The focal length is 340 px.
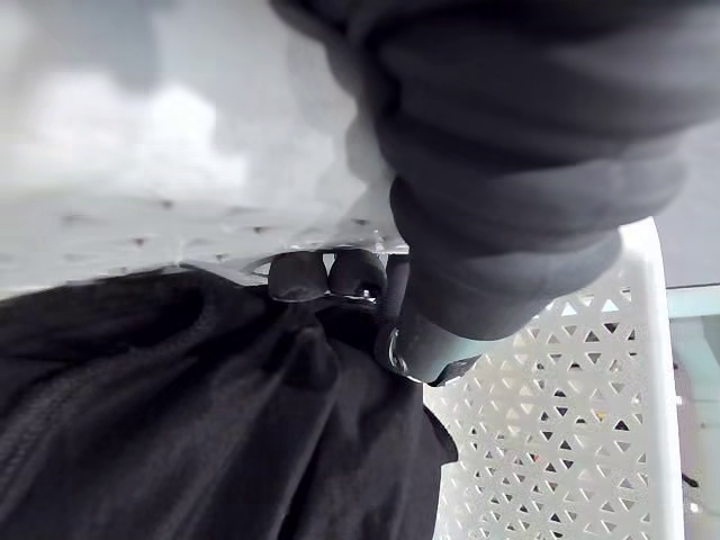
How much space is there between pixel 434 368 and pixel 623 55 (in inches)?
3.03

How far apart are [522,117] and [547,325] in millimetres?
176

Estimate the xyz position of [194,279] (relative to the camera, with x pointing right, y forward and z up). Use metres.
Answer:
(-0.052, 0.102, 0.001)

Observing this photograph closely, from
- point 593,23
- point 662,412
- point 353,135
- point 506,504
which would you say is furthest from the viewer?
point 506,504

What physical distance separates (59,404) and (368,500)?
0.282ft

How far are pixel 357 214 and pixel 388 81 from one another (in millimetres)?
32

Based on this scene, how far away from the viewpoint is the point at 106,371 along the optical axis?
3.48 inches

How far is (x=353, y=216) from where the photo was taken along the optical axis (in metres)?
0.081

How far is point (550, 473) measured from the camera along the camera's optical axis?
19.2 cm

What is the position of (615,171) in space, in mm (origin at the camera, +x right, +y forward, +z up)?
(33, 45, 15)

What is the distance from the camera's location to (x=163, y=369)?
0.096m

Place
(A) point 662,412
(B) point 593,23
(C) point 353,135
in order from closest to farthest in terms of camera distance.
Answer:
(B) point 593,23 → (C) point 353,135 → (A) point 662,412

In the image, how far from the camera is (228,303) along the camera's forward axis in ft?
0.356

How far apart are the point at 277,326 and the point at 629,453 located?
0.184 m

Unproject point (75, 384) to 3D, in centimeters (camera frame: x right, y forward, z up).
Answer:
(-7.2, 8.4, -2.5)

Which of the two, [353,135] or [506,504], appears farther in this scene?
[506,504]

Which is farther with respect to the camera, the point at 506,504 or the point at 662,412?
the point at 506,504

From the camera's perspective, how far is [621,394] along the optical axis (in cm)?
16.9

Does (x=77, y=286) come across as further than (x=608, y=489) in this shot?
No

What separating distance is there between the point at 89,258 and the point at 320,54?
0.210 feet

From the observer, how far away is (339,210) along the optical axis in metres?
0.077

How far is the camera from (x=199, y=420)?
0.090m

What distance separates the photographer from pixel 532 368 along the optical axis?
0.197 m
